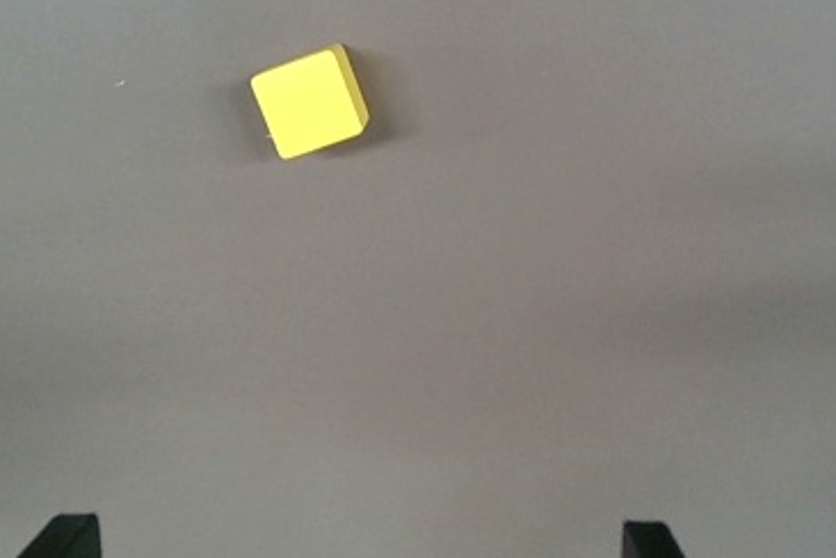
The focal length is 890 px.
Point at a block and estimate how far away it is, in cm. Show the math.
Pixel: (311, 101)
Endpoints: (265, 121), (361, 85)
Size in pixels = sqrt((361 - 265)^2 + (121 - 85)^2) = 103 px
Real size ≈ 5.7 cm
Distance from the camera = focal length * real size / size in pixels = 890 * 5.7 / 103 = 49.3 cm
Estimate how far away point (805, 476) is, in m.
0.59
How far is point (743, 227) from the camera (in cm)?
55.0
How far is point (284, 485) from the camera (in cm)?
60.8
